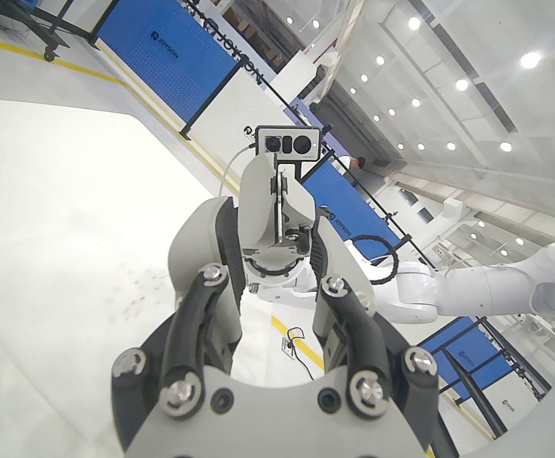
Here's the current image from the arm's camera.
Question: What's the camera's distance to the spot at [194, 180] (meters)? Format: JSON
Answer: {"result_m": 0.73}

Question: Is the spot at [165, 83] nearer than 7 m to the camera or not? Format: JSON
Answer: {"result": true}

Question: Is the spot at [377, 135] located more distant from the camera compared to the spot at [263, 114]? Format: JSON
Answer: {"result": true}

